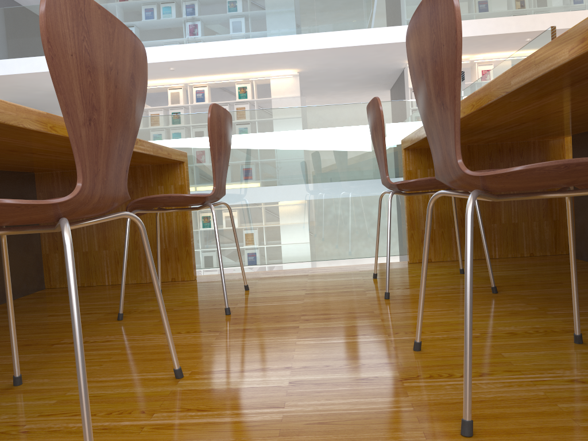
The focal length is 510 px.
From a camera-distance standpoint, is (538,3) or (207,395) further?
(538,3)

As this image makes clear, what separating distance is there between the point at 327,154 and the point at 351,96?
859cm

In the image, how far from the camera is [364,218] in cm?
253

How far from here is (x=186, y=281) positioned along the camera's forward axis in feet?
7.87

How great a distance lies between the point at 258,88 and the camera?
10472 millimetres

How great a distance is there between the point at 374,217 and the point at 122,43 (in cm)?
182

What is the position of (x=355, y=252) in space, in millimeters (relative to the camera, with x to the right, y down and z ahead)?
(308, 162, 2538)

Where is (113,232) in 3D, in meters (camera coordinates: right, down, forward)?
(-0.85, 0.06, 2.40)

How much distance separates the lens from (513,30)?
6.85 metres

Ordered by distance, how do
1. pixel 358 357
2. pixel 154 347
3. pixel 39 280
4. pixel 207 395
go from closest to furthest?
pixel 207 395 → pixel 358 357 → pixel 154 347 → pixel 39 280

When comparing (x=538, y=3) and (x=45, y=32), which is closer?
(x=45, y=32)

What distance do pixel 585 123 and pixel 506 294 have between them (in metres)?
0.69

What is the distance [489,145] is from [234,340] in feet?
5.51

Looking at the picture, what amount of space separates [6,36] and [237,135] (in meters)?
6.63

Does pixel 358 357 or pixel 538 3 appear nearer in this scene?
pixel 358 357

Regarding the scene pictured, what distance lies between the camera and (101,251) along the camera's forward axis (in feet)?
7.92

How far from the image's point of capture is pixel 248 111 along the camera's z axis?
249cm

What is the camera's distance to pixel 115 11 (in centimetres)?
725

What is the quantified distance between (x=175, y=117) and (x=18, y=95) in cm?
757

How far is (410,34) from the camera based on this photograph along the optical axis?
0.97 metres

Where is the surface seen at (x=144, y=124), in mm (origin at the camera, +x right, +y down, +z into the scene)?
(-729, -469, 2482)

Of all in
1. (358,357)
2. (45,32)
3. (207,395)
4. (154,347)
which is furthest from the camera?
(154,347)

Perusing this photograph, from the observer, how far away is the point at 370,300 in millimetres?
1726
